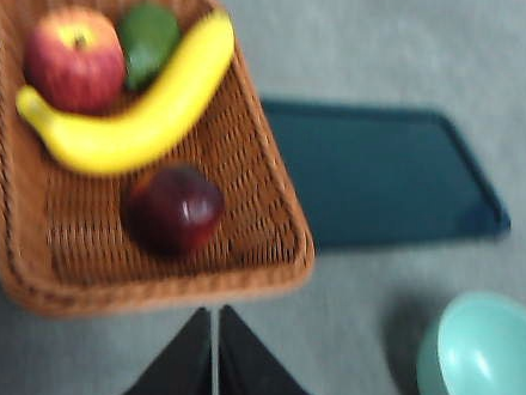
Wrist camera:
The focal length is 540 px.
Question: how far do I still have to push forward to be even with the teal bowl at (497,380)
Answer in centimetres. Tell me briefly.
Answer: 24.0 centimetres.

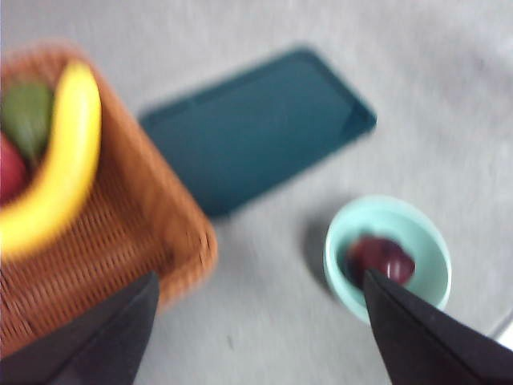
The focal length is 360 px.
Question: how far do I still have to push forward to be even with the plum at (378,253)
Answer in centimetres. Tell me briefly.
Answer: 18.8 centimetres.

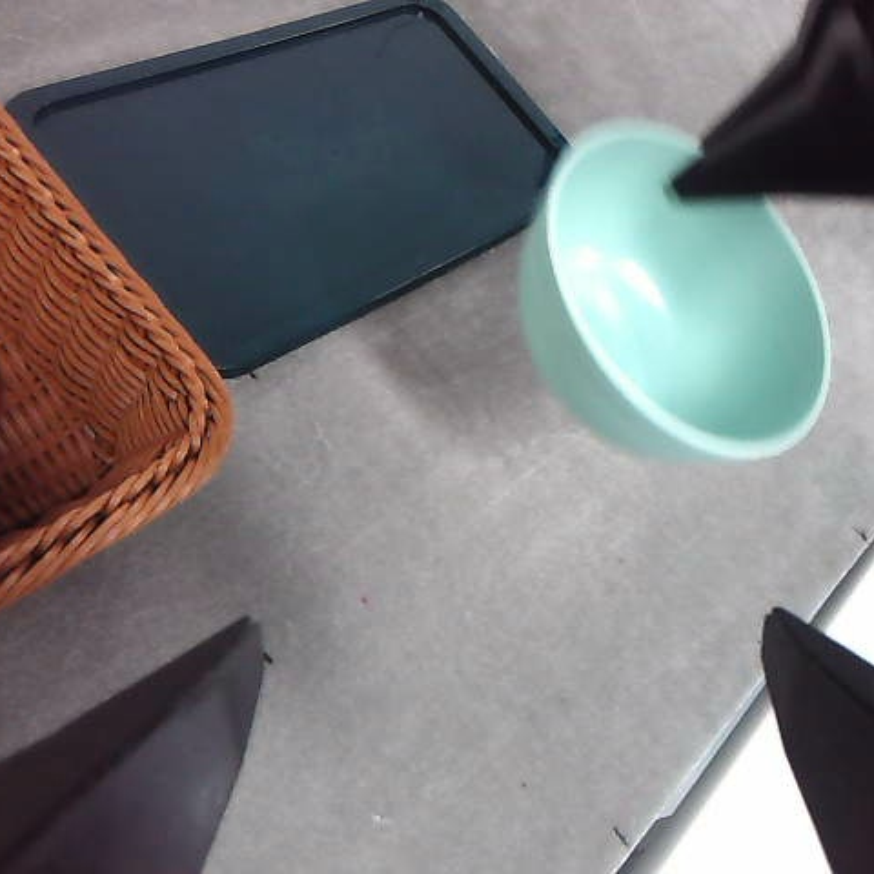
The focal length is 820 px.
Question: how far do I still have to push forward to be even with the green bowl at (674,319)
Answer in centimetres. Tell me briefly.
Answer: 26.0 centimetres.

